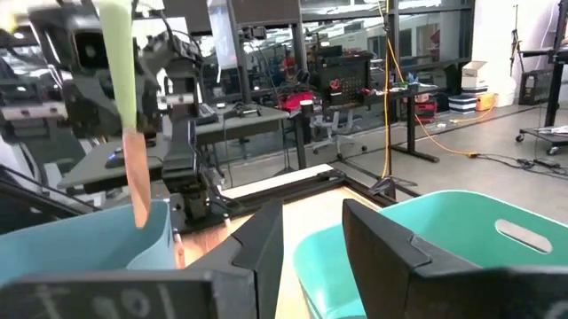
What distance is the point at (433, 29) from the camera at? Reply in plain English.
About 458 cm.
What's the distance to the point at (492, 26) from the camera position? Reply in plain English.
Roughly 443 cm.
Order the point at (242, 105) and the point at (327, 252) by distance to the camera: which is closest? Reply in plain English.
Pretty sure it's the point at (327, 252).
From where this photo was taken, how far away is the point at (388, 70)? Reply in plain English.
Maybe 260 cm.
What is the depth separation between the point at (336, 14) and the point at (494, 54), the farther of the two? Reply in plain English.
The point at (494, 54) is farther by 92 cm.
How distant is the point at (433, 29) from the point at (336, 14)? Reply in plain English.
Just about 198 cm.
